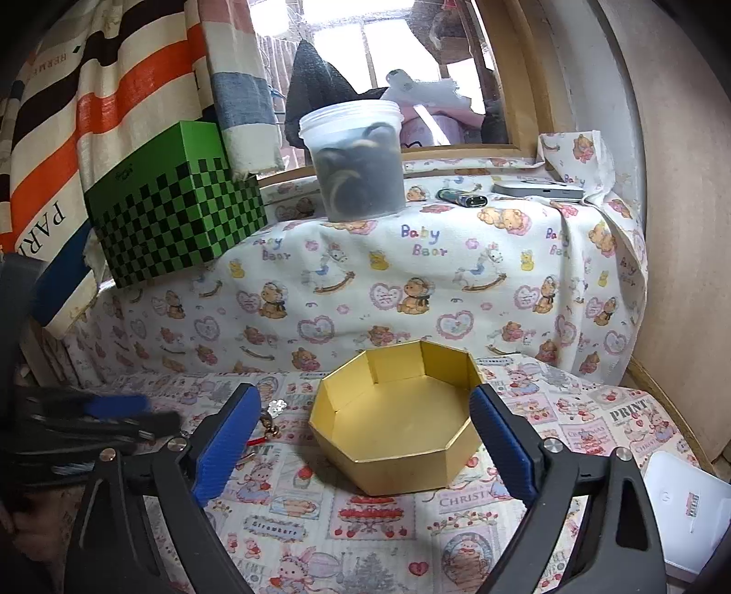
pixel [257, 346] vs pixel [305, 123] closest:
Pixel [305, 123]
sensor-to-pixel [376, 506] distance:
14 centimeters
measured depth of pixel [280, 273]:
24 centimeters
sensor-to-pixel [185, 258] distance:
22 centimeters
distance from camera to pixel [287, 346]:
28 centimeters
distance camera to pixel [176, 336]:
29 centimeters
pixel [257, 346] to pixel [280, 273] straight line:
9 centimeters
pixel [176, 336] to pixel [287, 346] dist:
15 centimeters
